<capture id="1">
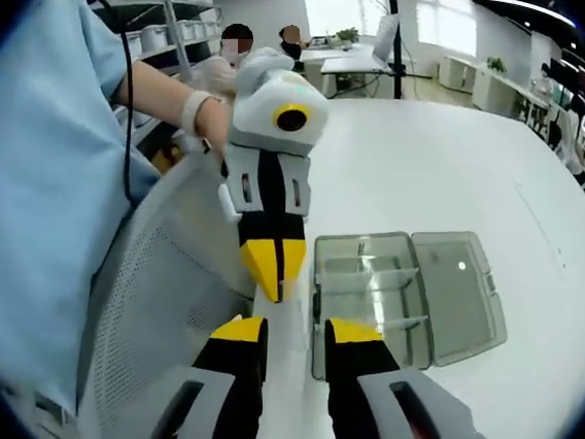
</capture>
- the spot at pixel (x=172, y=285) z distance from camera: 224 millimeters.
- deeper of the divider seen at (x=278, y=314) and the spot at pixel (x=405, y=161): The spot at pixel (x=405, y=161).
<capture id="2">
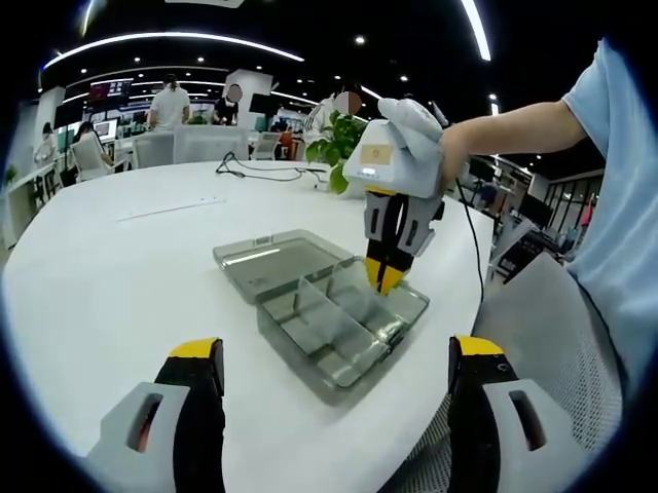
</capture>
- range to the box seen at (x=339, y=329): 194 millimeters.
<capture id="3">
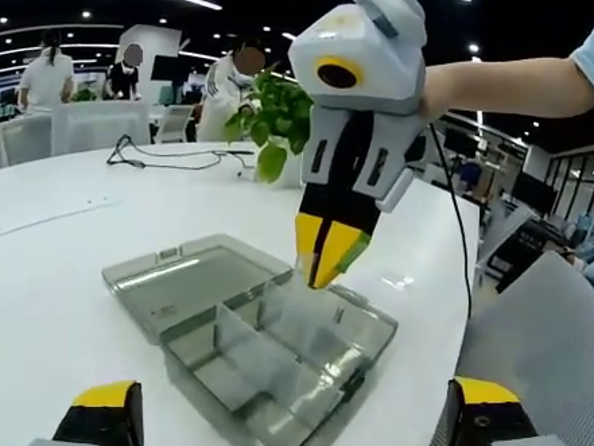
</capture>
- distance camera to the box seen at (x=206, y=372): 188 millimeters.
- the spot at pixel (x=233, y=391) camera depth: 179 millimeters.
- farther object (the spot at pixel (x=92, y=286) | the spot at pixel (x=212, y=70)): The spot at pixel (x=212, y=70).
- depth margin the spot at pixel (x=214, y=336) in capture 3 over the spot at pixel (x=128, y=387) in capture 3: 124 millimeters.
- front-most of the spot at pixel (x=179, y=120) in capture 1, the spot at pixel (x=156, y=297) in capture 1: The spot at pixel (x=156, y=297) in capture 1.
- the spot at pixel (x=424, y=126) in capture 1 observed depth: 495 millimeters.
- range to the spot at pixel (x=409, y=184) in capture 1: 352 millimeters.
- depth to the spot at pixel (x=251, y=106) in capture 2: 2940 millimeters.
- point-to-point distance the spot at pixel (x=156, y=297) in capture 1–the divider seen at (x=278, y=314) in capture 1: 148 millimeters.
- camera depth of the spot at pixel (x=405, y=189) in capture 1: 348 millimeters.
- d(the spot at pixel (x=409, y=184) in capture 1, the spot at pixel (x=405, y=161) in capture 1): 77 millimeters.
